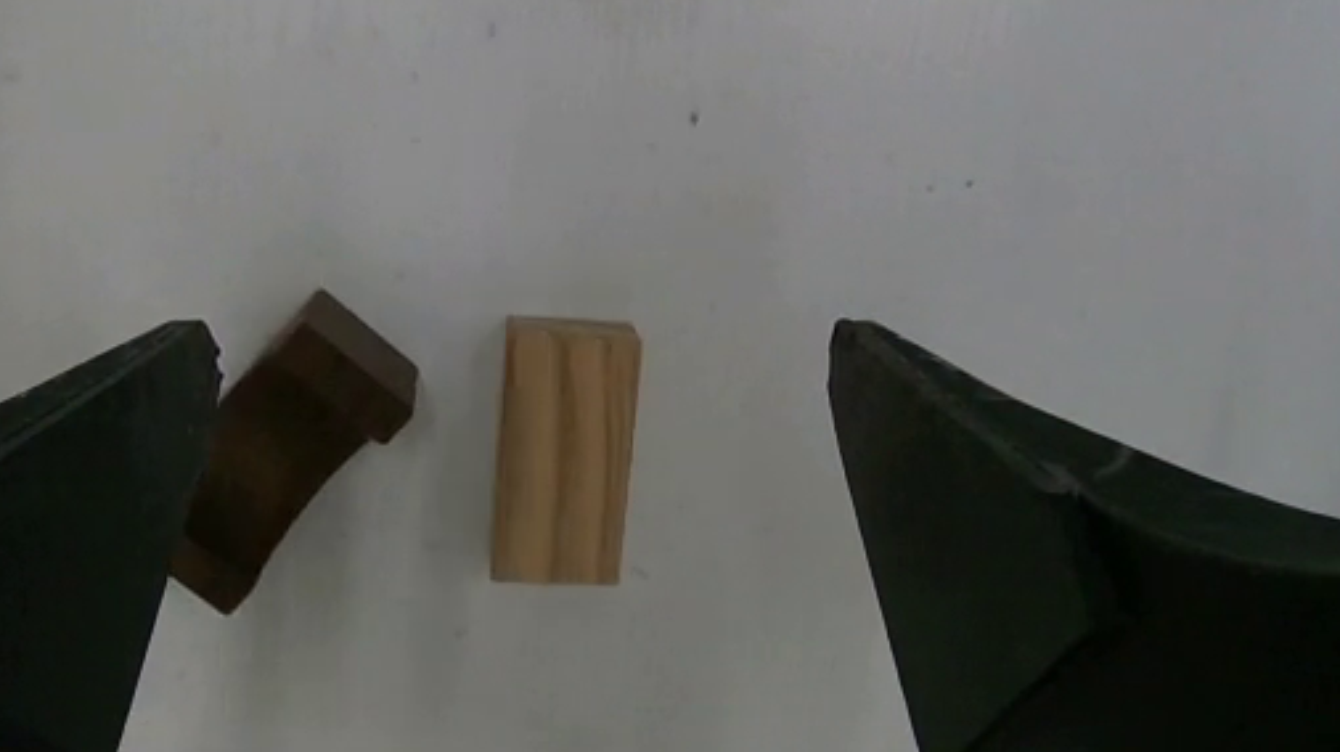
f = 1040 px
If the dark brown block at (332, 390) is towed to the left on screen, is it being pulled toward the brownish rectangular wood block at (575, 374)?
No
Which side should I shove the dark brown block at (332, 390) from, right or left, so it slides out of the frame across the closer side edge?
Right
